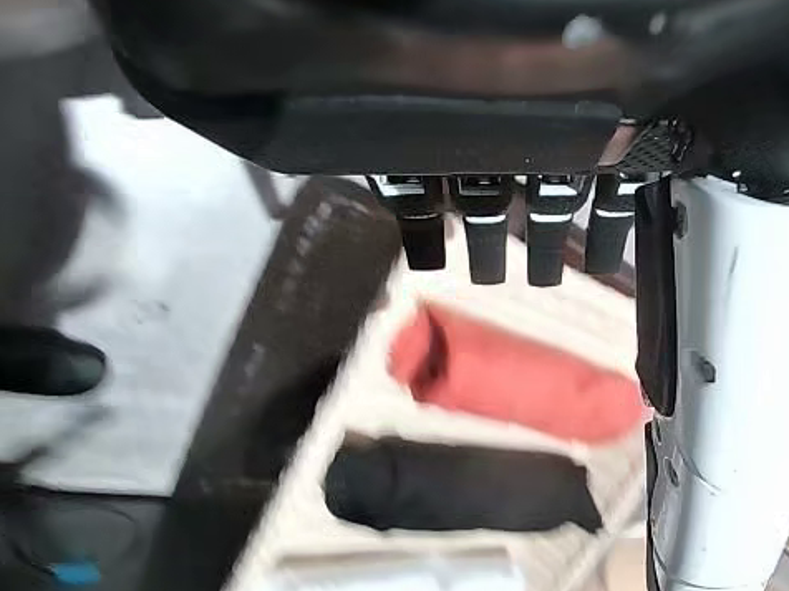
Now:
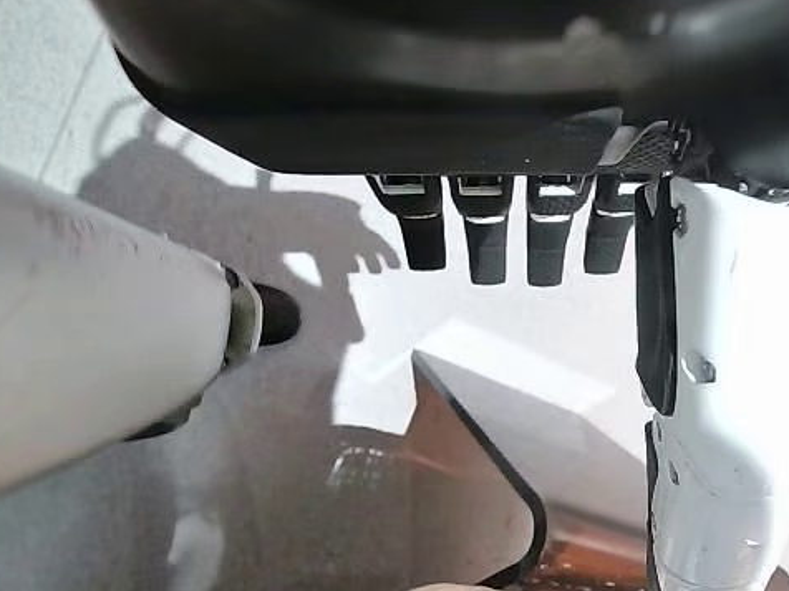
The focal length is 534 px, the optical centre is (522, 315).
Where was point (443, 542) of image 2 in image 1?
hidden
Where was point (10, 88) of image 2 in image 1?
out of view
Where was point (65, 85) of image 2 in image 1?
out of view
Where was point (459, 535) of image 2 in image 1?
hidden
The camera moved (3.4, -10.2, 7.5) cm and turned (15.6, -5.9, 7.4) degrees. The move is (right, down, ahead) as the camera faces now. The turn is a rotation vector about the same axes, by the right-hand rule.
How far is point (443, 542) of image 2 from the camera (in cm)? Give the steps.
In image 1: hidden, so can't triangulate
Depth by eye ≈ 64.5 cm
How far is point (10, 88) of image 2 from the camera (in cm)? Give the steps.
In image 1: out of view, so can't triangulate
Depth by eye ≈ 44.5 cm
